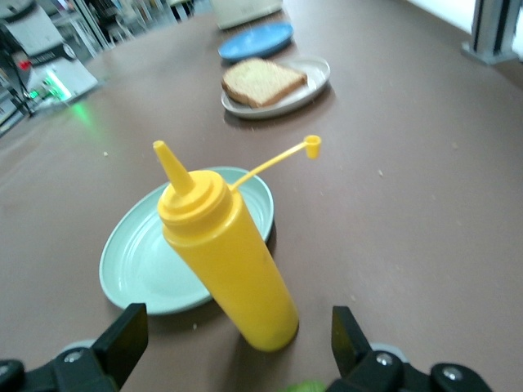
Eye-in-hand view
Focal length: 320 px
how far to strafe and how far to raise or lower to aim at the yellow squeeze bottle at (x=229, y=261) left 7 millimetres, up 25 millimetres
Estimate the distance from the fingertips to the pale green plate at (x=140, y=261). approx. 221 millimetres
What's the camera's distance to the yellow squeeze bottle at (x=229, y=261)? approx. 169 millimetres
